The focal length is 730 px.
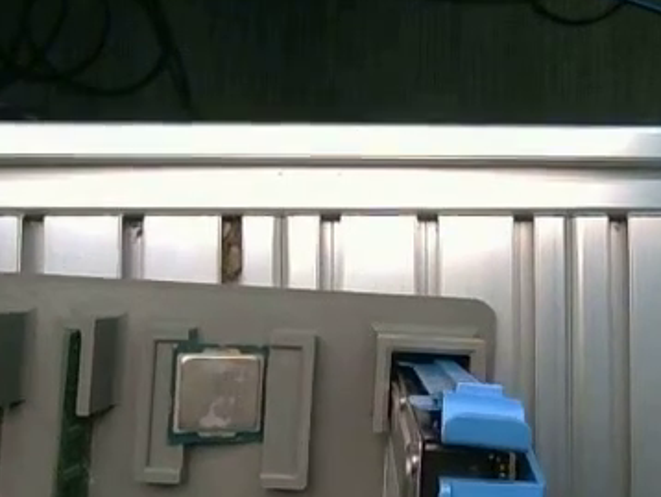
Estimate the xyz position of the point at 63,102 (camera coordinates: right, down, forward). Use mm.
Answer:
(-401, -221, 1173)

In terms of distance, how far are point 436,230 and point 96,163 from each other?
0.463ft

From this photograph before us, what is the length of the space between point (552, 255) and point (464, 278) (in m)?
0.038

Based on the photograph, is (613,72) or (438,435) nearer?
(438,435)

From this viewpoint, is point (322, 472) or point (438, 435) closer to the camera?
point (438, 435)

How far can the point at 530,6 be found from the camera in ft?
3.662

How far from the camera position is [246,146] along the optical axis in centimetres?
30.4

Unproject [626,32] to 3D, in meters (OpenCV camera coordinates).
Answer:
(0.465, -0.341, 1.101)

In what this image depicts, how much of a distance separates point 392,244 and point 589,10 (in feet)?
3.183

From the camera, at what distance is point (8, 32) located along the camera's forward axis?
1.187m

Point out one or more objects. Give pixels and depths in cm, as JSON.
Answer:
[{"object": "parts tray", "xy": [322, 344], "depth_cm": 28.8}, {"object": "processor chip", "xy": [216, 392], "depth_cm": 28.2}]

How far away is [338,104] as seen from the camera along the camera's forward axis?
3.724 feet

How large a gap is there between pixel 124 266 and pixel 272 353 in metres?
0.073

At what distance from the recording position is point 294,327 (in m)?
0.290

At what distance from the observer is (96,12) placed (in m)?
1.176

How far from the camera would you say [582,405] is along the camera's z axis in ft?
0.943

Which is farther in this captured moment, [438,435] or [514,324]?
[514,324]

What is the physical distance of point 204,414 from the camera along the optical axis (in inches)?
11.06
